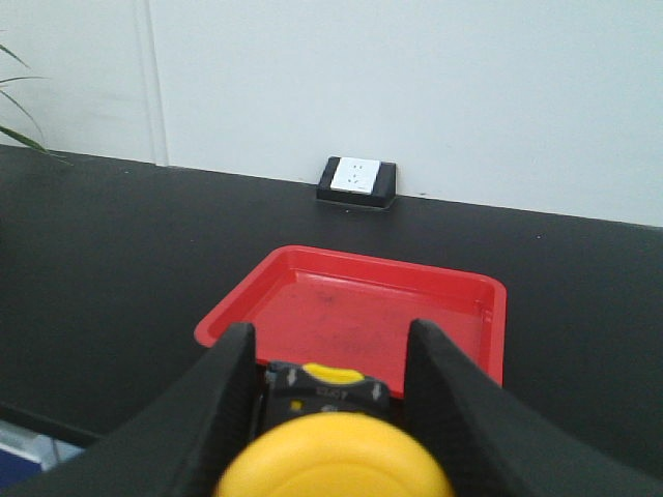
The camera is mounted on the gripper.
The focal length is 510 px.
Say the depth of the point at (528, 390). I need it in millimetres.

543 mm.

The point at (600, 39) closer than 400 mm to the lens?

No.

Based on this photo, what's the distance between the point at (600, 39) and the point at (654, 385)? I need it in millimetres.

598 mm.

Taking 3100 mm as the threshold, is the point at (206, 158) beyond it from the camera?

No.

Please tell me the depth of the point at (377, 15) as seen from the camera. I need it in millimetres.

975 mm.

